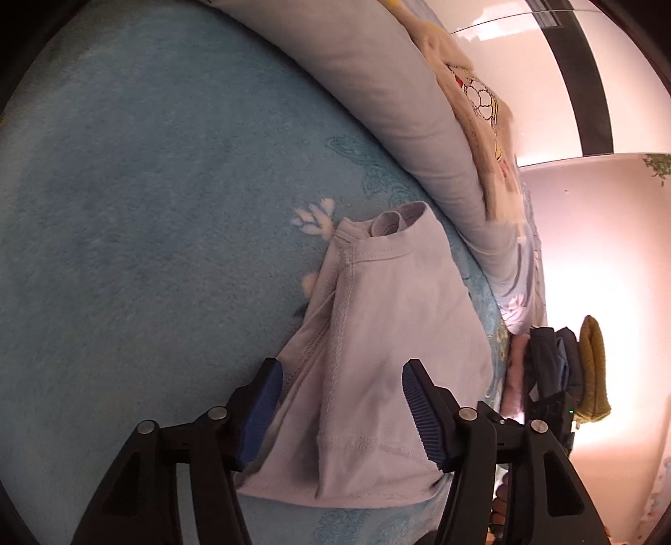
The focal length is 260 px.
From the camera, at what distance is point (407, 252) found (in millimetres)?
134

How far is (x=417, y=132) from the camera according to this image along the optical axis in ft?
0.521

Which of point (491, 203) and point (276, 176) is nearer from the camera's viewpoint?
point (276, 176)

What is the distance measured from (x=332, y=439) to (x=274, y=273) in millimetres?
79

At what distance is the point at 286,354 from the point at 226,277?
0.144 feet

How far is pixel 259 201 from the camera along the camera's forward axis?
0.109 metres

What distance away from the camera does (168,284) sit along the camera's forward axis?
0.081 meters

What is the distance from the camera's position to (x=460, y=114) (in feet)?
0.644

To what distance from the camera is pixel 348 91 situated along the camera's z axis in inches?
5.24

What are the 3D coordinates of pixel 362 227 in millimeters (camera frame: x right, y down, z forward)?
(15, -38, 152)

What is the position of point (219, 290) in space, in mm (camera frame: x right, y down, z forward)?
(-47, 0, 96)

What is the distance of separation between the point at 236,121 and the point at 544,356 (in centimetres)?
62.5

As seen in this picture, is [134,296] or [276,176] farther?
[276,176]

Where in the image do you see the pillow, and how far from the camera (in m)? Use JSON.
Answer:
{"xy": [399, 105], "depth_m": 0.141}

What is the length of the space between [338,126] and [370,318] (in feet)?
0.412

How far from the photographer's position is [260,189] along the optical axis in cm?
11.0

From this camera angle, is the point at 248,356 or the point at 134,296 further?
the point at 248,356

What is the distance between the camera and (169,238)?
0.082 meters

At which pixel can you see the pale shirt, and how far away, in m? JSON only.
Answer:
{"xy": [378, 356], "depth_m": 0.121}
